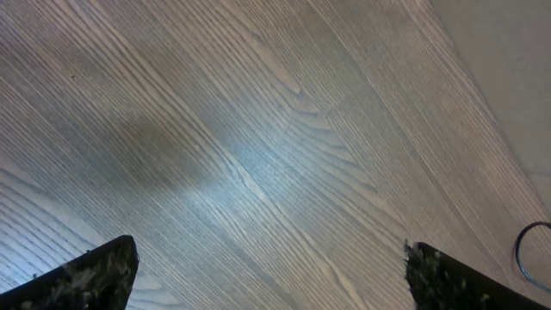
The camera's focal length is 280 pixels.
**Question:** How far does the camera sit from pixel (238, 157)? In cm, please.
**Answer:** 34.1 centimetres

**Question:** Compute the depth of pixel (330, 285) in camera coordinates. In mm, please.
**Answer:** 392 millimetres

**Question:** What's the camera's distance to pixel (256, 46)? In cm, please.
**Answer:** 34.0 centimetres

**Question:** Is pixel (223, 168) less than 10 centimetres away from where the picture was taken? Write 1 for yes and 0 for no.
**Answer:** 0

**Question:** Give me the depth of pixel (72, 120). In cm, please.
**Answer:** 28.3 centimetres

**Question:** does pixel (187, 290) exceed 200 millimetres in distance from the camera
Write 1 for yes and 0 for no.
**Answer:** 1

